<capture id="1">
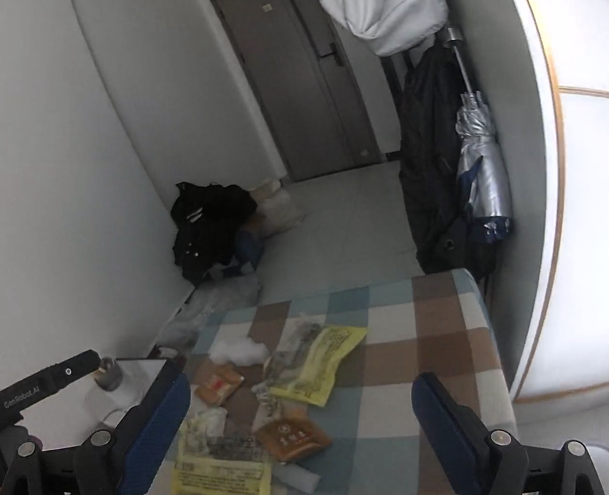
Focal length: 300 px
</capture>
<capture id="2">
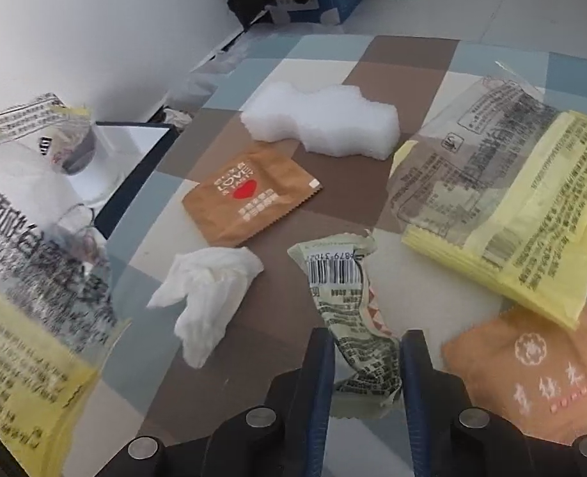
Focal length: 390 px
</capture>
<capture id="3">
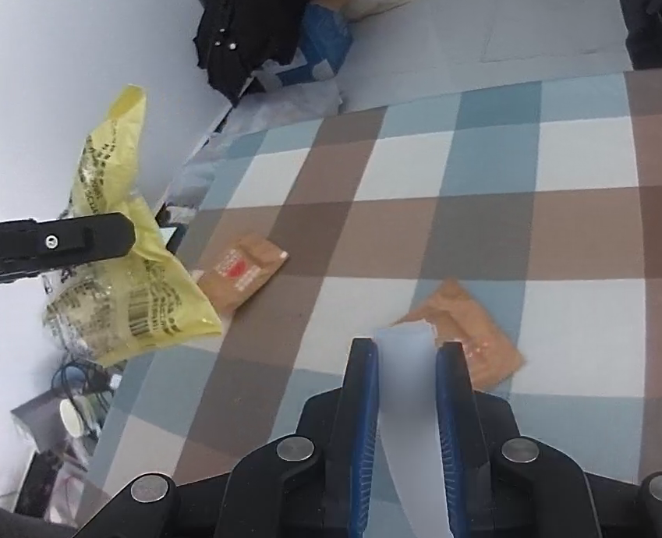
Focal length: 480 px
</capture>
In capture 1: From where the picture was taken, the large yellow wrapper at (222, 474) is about 0.243 m away.
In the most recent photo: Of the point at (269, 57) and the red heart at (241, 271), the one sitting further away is the point at (269, 57).
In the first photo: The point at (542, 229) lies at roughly 0.270 m from the camera.
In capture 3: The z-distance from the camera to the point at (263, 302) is 0.325 m.
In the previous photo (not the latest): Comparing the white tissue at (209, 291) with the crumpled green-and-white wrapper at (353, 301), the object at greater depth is the white tissue.
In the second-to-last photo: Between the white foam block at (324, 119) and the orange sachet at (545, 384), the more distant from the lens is the white foam block.
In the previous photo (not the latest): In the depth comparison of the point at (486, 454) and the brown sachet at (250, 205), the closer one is the point at (486, 454).
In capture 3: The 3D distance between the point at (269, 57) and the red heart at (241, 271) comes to 0.936 m.
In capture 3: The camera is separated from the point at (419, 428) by 0.128 m.
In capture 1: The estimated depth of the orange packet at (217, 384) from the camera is 0.377 m.
